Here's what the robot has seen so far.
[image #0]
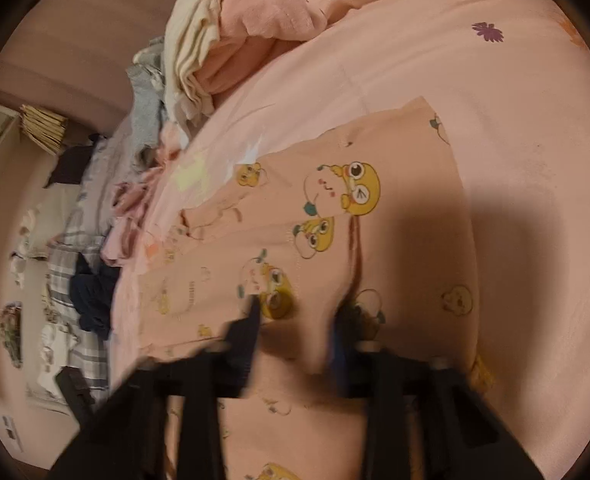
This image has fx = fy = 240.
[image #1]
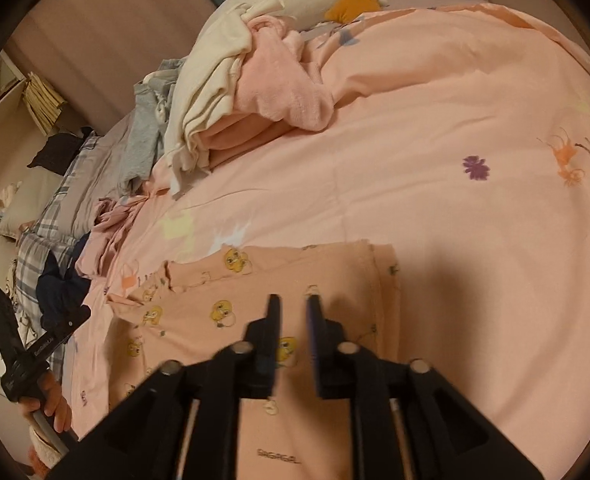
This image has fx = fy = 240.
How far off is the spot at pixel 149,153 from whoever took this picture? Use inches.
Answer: About 14.1 inches
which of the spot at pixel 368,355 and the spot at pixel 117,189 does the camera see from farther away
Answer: The spot at pixel 117,189
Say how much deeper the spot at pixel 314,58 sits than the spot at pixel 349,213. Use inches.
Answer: About 2.2 inches
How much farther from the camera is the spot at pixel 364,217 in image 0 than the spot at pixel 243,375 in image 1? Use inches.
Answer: 1.7 inches
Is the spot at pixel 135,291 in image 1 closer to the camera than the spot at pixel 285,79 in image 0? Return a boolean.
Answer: False
